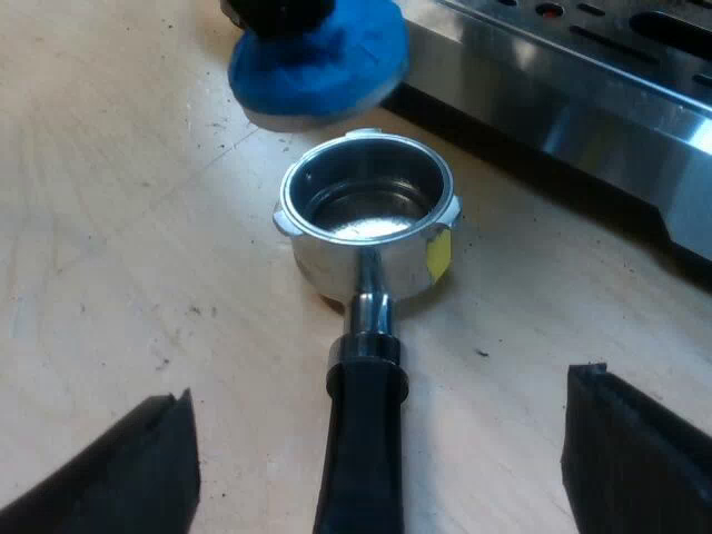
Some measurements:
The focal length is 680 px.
[request] The wooden table located at <111, 223> and the metal holder located at <367, 239>: which of them is farther from the lens?
[reply] The wooden table.
[request] Report the depth value at the steel coffee machine located at <556, 89>.
[reply] 24.8 centimeters.
[request] In this image, which is closer: the spot at <282, 439> or the spot at <272, 206>?
[reply] The spot at <282, 439>.
[request] 34 centimeters: is the spot at <343, 476> farther than that from the camera?
[reply] No.
[request] Next, the distance between the steel coffee machine located at <556, 89> and the wooden table located at <111, 223>.
[reply] 18.2 centimeters.
[request] camera to the spot at <550, 396> distance pls
[reply] 22.6 centimeters.
